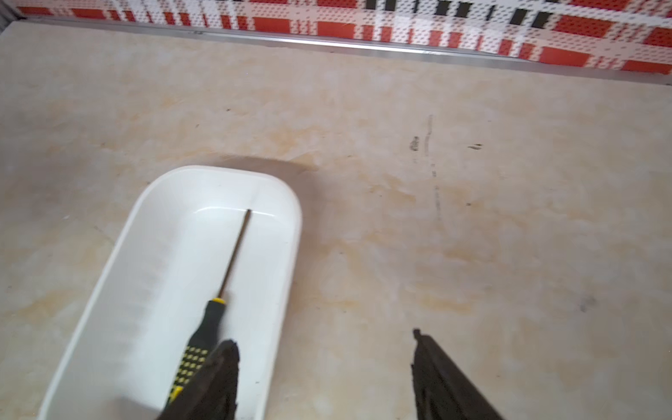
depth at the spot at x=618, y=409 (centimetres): 26.1
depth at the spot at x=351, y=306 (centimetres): 29.4
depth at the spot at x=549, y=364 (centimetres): 27.5
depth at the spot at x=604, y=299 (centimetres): 29.9
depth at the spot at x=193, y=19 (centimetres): 48.5
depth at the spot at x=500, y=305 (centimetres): 29.7
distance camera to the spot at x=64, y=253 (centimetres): 33.1
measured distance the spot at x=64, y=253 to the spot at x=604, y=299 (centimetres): 59.2
